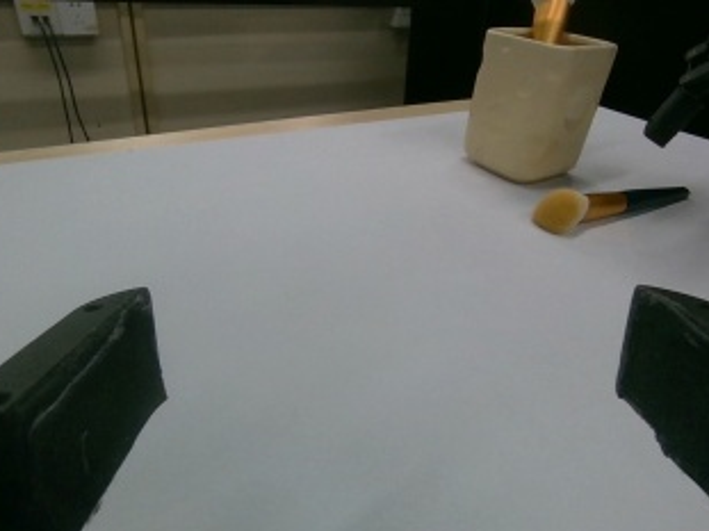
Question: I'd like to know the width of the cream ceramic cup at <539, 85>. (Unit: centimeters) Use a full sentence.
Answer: The cream ceramic cup at <539, 85> is roughly 10 cm across.

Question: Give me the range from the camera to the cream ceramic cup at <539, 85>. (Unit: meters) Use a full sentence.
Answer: The cream ceramic cup at <539, 85> is at a depth of 0.37 m.

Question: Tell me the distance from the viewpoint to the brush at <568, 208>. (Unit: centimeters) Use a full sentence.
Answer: The brush at <568, 208> appears at a camera distance of 34 cm.

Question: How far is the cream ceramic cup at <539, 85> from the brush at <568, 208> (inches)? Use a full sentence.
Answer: Going straight from the cream ceramic cup at <539, 85> to the brush at <568, 208> covers 4 in.

